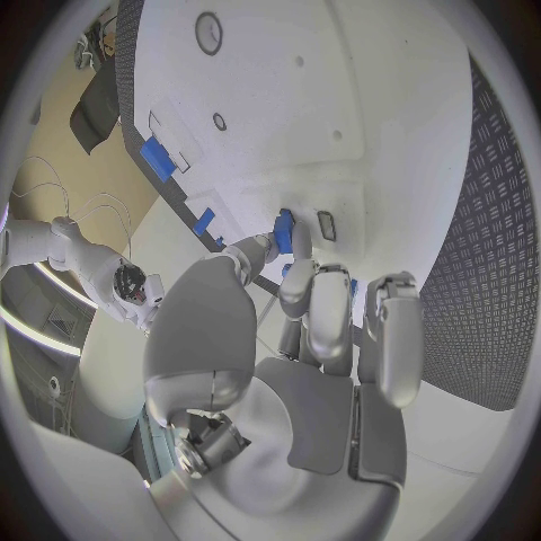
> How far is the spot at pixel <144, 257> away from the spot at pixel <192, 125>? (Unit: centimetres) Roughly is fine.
136 centimetres
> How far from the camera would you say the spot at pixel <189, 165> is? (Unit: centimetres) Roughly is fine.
13 centimetres
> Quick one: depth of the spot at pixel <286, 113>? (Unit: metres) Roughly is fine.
0.06 metres
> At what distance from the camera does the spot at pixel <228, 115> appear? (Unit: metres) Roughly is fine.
0.08 metres
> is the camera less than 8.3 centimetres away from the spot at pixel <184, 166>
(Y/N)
N
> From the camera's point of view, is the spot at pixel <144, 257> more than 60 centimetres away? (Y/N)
Y
